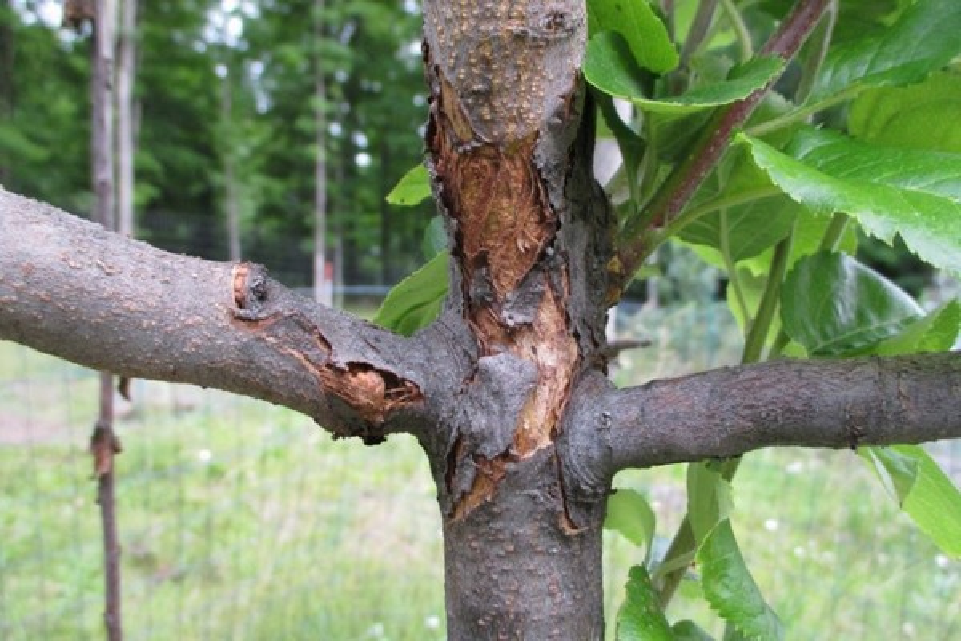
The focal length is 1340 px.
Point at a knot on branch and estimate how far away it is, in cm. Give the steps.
Position in the image: (250, 290)
Opposite edges: (249, 319), (250, 263)
Apparent span = √((250 - 249)² + (319 - 263)²) = 56 px
Actual span ≈ 2.0 cm
Distance = focal length · actual span / apparent span = 1340 · 2.0 / 56 = 47.9 cm
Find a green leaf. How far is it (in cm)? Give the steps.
Position in the image: (628, 77)
Opposite edges: (583, 68), (772, 79)
Apparent span = √((772 - 583)² + (79 - 68)²) = 189 px
Actual span ≈ 6.9 cm
Distance = focal length · actual span / apparent span = 1340 · 6.9 / 189 = 48.9 cm
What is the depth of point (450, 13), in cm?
48.6
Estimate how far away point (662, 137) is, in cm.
52.9
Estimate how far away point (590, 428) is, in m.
0.501
